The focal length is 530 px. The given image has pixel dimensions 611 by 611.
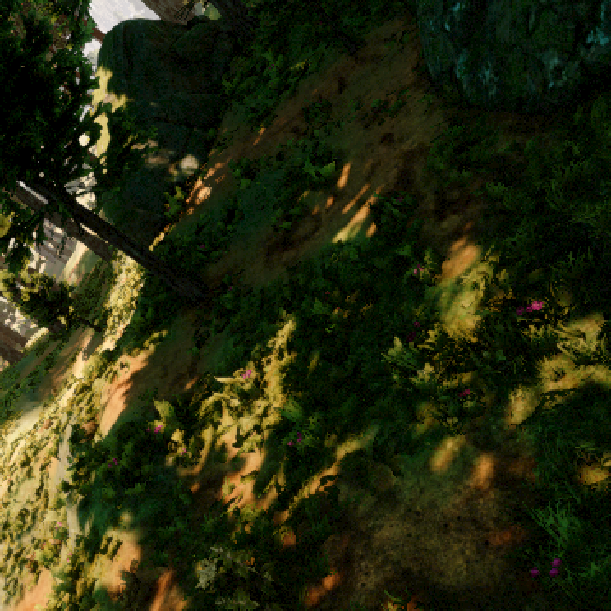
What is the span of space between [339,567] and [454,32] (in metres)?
6.16

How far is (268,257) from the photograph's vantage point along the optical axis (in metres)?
8.63

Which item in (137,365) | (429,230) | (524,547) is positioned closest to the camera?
(524,547)

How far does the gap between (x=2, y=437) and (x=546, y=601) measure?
673 inches

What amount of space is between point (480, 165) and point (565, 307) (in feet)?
7.44

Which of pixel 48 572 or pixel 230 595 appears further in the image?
pixel 48 572

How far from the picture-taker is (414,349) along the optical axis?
4.86 m

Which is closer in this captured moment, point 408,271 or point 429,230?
point 408,271

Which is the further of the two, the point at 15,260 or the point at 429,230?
the point at 15,260

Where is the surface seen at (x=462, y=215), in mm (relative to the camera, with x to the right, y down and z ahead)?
(1572, -938, 5719)

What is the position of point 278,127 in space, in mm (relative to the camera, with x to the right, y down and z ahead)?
(-575, -3476, 10135)

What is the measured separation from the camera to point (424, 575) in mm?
3787

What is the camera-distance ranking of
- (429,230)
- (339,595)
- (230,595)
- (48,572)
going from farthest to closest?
(48,572) > (429,230) > (230,595) > (339,595)

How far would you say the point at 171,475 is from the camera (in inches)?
257

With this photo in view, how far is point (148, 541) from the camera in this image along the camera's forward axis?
232 inches

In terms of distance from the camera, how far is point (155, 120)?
12.1 m

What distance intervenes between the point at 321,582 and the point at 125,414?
16.6ft

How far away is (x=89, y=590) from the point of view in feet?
19.6

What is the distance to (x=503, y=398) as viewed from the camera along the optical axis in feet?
14.1

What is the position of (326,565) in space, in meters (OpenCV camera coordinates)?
(0.13, 2.04, 4.27)

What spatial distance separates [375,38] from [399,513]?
8.05 m

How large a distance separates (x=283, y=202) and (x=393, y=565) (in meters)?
6.09

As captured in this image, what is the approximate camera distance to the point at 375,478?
4.53m
